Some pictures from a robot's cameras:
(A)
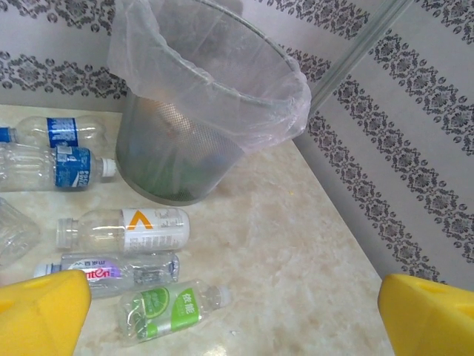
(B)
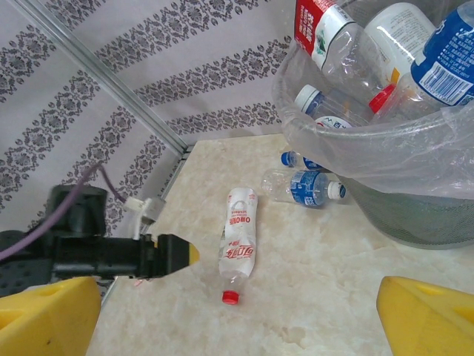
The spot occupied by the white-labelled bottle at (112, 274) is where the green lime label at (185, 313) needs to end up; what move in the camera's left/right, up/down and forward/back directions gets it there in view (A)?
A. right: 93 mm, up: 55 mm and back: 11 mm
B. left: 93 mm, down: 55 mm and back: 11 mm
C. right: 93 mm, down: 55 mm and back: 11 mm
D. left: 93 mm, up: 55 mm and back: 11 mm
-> D
